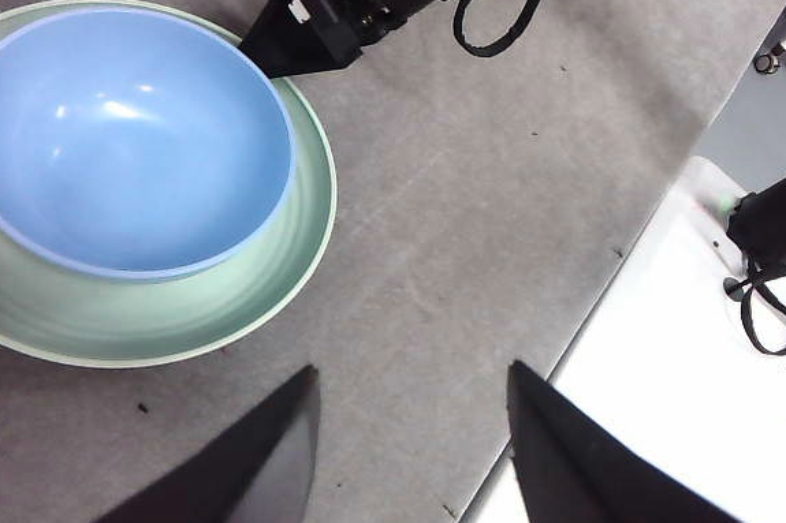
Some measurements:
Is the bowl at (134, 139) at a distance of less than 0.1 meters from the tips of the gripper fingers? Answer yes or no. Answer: No.
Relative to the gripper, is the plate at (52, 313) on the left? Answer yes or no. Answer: Yes.
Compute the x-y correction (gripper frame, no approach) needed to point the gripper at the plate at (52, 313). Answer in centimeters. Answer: 15.5 to the left; 5.4 down
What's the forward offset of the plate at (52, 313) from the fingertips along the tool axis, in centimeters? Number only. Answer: 13.1
